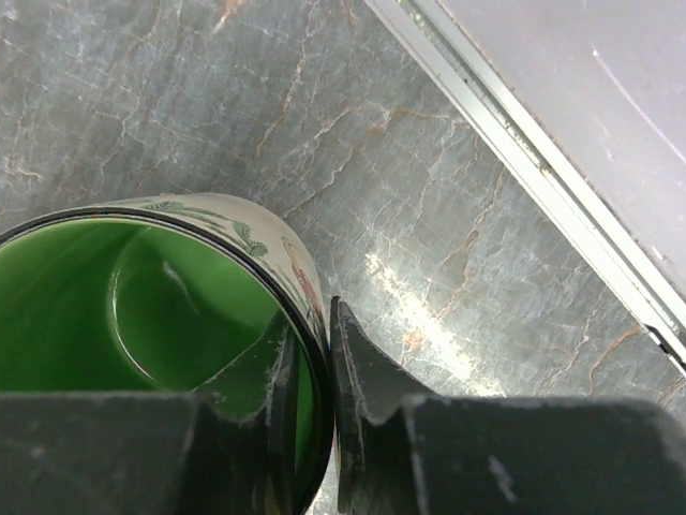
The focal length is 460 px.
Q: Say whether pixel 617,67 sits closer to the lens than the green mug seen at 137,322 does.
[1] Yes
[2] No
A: [2] No
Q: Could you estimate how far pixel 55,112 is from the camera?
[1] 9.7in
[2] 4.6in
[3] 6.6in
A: [1] 9.7in
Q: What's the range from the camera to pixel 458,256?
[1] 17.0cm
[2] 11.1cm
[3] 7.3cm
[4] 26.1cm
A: [4] 26.1cm
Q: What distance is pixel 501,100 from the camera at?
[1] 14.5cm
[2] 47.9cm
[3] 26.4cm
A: [3] 26.4cm
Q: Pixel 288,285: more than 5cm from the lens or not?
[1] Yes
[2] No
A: [1] Yes
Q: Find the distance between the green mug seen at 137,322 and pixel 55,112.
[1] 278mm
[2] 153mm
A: [2] 153mm
